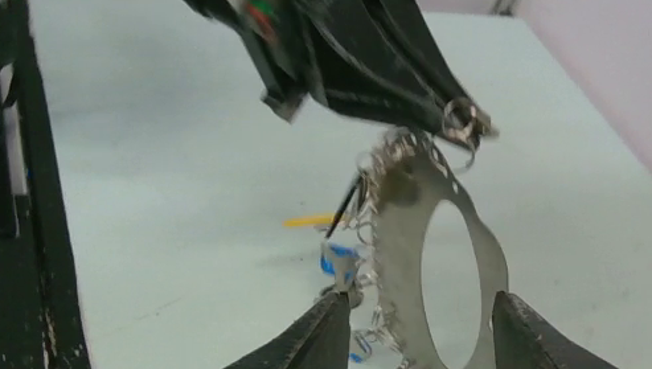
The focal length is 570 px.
Of point <598, 247> and point <644, 66>, which has the smaller depth?
=> Point <598, 247>.
What's the depth to point <635, 257>? A rough figure will do.
=> 60cm.
Which of the two, point <269, 249> or point <497, 187>, is further from the camera?
=> Point <497, 187>.
How far is point <271, 87> from me, looking through this camera? A rough figure will do.
=> 28cm.
how about point <315, 175>, is it farther than 44cm from the camera
=> Yes.
